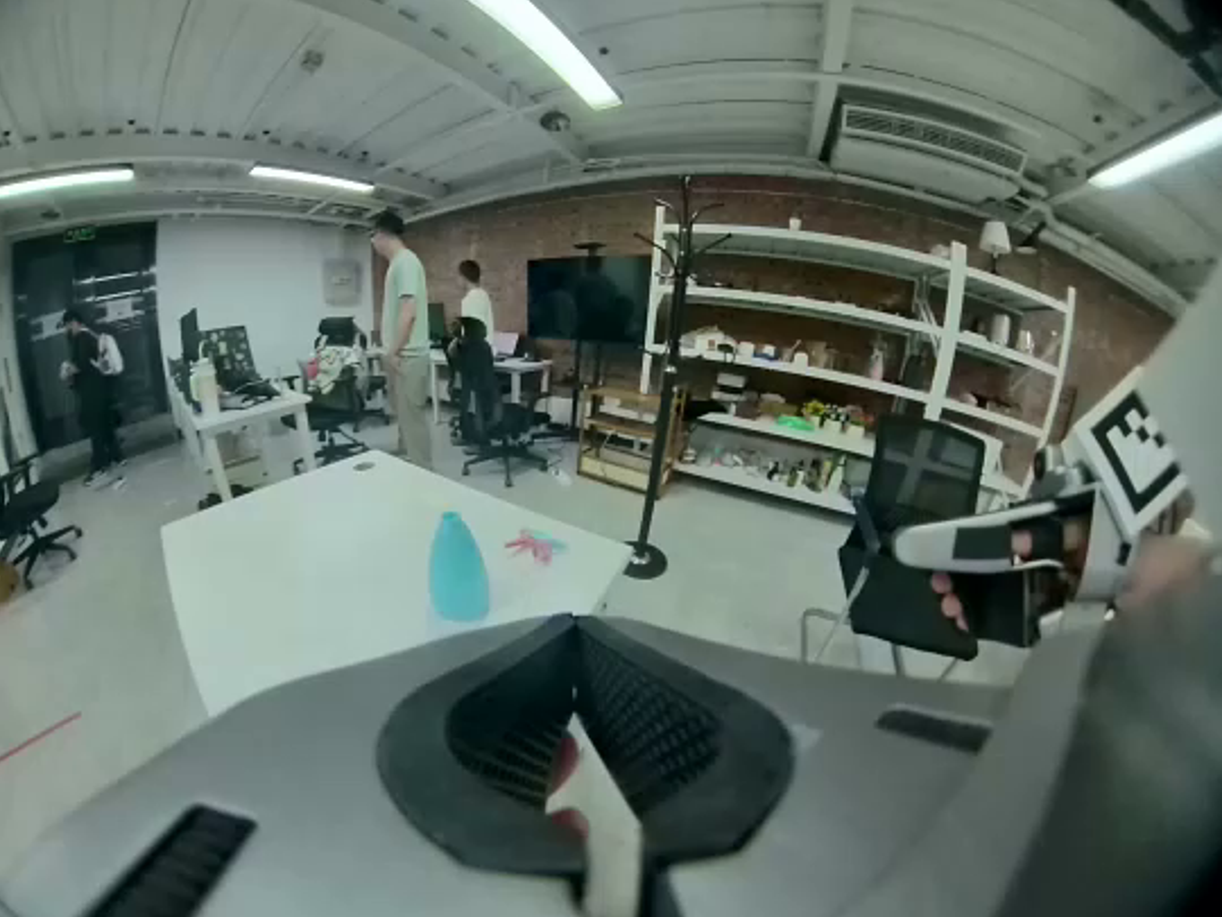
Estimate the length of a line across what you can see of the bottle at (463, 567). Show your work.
Actual size ≈ 7.3 cm
Edges: (428, 567), (485, 567)
Size in pixels = 485 - 428 = 57 px
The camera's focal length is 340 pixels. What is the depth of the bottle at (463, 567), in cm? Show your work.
Distance from the camera = focal length · actual size / size in pixels = 340 · 7.3 / 57 = 43.5 cm
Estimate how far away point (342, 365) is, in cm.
222.9
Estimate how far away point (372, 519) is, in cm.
63.0
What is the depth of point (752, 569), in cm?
166.5
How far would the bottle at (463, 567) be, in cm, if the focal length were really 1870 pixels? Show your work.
Distance from the camera = focal length · actual size / size in pixels = 1870 · 7.3 / 57 = 239.5 cm
